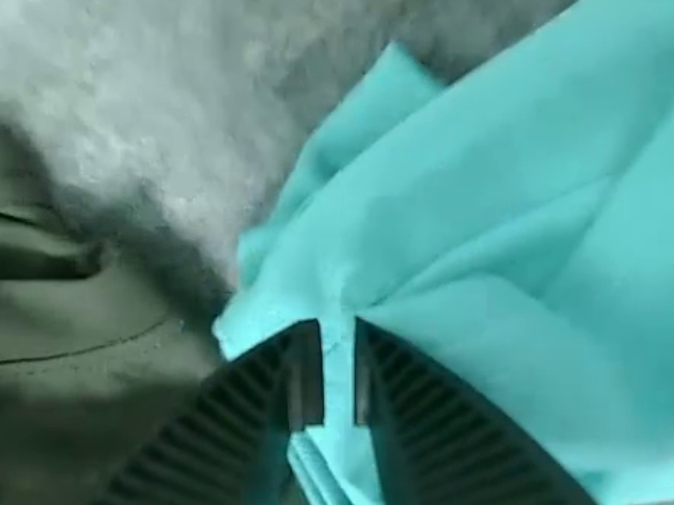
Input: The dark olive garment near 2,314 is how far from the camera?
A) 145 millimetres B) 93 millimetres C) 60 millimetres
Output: A)
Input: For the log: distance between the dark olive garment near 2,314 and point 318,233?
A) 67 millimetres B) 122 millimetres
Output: A)
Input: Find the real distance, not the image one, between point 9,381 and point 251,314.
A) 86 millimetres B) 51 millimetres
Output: B)
